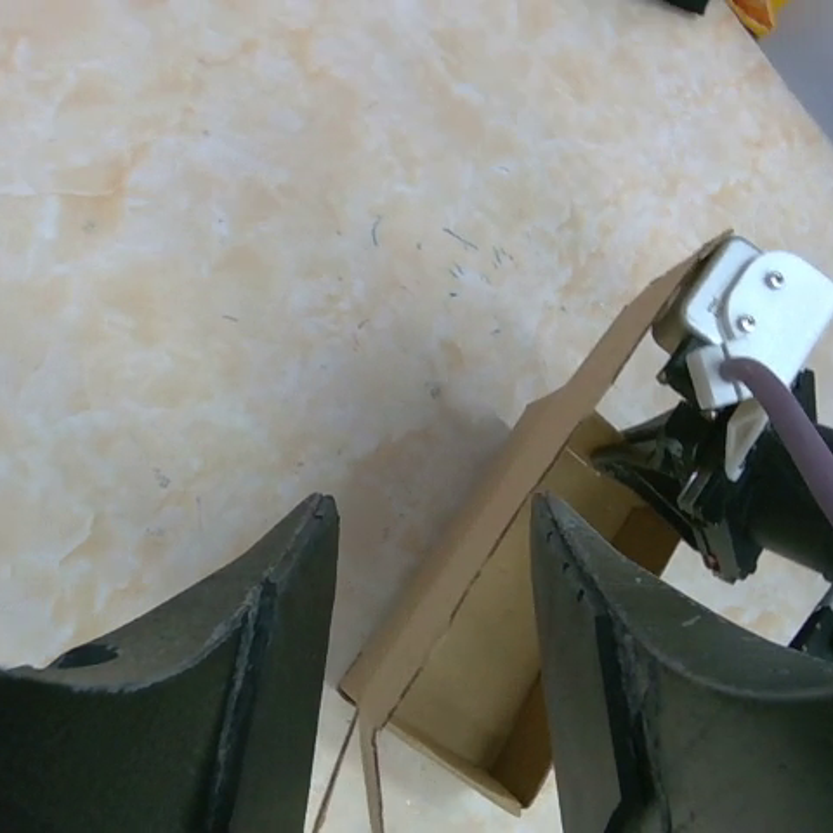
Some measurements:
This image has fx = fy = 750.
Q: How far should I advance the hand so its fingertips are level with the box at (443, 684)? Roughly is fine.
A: 6 centimeters.
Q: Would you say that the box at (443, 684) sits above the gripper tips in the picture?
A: No.
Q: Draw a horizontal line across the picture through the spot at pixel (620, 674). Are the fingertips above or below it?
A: Above.
